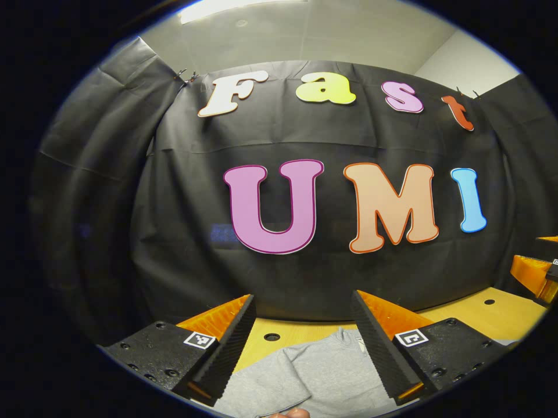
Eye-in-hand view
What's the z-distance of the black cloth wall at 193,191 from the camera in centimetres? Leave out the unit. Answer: 61.6
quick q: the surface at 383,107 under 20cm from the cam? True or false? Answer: false
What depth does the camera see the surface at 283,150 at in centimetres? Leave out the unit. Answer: 58.0
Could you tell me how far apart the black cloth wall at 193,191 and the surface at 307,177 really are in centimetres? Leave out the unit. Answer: 40.3
